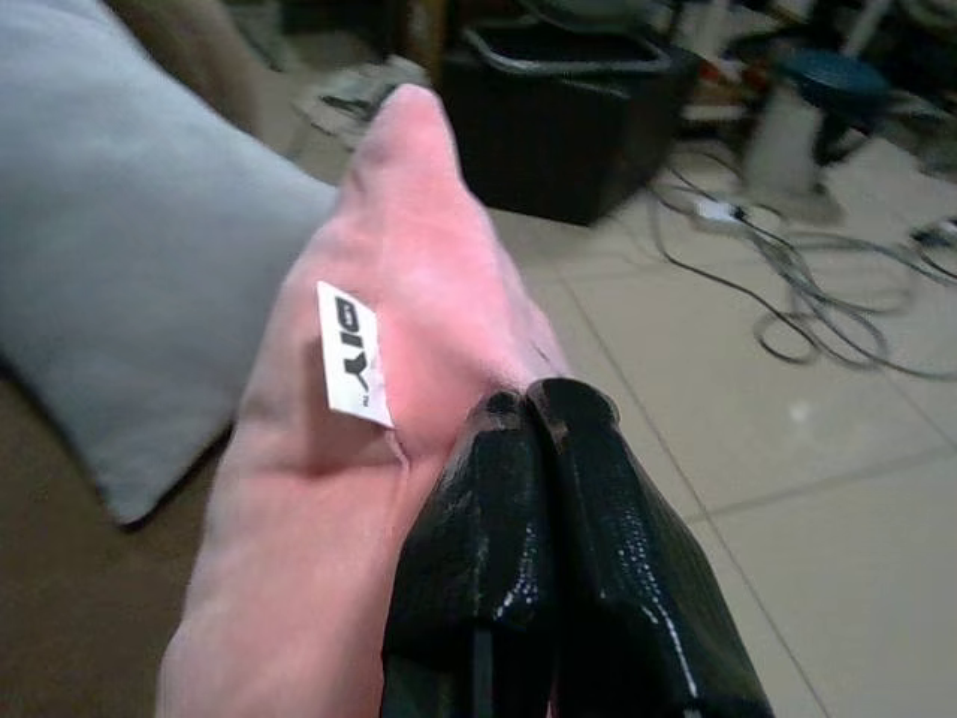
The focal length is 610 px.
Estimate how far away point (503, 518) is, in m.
0.063
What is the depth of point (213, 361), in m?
0.334
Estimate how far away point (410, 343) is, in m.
0.127
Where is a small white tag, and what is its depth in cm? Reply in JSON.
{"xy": [353, 353], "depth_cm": 12.6}
